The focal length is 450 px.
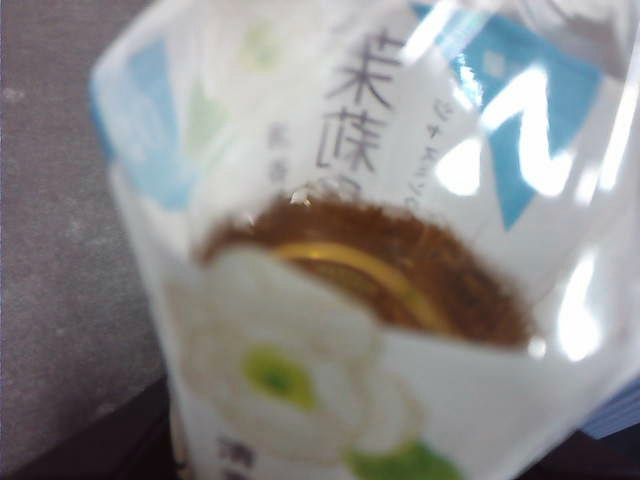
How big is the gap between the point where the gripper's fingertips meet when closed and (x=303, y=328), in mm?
34

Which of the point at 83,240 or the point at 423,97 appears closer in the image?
the point at 423,97

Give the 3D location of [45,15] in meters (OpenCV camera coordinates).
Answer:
(-0.273, -0.218, 0.439)

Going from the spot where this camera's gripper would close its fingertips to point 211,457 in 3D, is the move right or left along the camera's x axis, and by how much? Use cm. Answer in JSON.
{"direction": "left", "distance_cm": 2.3}

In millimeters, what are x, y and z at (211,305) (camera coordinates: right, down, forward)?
(-42, 24, 164)

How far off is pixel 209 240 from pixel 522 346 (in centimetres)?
13.4

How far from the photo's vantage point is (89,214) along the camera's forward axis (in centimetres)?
27.0

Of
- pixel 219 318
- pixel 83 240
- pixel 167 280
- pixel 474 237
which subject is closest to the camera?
pixel 219 318

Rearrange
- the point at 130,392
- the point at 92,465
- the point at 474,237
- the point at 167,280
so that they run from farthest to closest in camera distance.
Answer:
1. the point at 474,237
2. the point at 130,392
3. the point at 167,280
4. the point at 92,465

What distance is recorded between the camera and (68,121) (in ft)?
1.076

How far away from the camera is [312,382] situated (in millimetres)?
89

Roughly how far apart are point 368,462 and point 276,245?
0.140m

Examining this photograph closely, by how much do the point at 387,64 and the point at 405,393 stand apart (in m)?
0.177

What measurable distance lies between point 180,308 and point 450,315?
0.348 ft

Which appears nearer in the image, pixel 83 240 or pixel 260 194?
pixel 260 194

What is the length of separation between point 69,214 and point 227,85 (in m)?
0.128

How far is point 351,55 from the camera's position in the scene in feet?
0.729

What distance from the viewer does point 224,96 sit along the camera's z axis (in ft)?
0.720

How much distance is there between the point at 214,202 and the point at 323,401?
14.4 centimetres

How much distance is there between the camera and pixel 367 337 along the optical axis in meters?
0.149

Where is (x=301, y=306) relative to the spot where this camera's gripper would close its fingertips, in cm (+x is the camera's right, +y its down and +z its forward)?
(-1.1, -0.5, 4.3)

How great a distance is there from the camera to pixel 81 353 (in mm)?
210

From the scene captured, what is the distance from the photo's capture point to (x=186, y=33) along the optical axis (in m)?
0.219

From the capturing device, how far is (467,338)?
17.9cm

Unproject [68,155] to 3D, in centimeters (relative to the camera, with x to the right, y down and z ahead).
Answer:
(-17.1, -5.6, 30.2)

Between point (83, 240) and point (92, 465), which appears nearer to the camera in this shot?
point (92, 465)

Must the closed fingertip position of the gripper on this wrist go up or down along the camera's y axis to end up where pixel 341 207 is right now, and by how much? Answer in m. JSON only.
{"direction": "up", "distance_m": 0.046}
